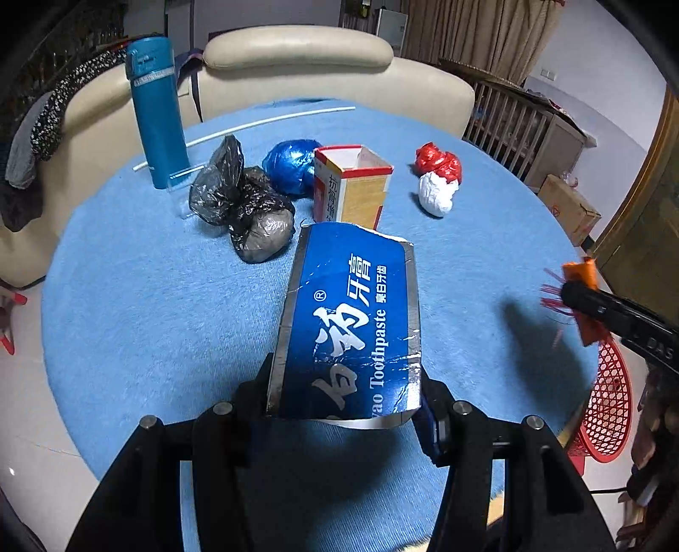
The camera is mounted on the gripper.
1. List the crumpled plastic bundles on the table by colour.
Black, blue, red and white bundles
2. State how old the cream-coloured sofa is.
I can't tell the sofa's age from the photo.
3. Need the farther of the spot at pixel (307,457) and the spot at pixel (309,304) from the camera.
The spot at pixel (307,457).
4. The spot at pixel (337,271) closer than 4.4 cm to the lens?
No.
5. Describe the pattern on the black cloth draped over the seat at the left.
White spots on black
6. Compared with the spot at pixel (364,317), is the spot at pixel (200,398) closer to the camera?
No.
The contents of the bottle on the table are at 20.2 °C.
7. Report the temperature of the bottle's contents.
The bottle's contents are at 20.2 °C.
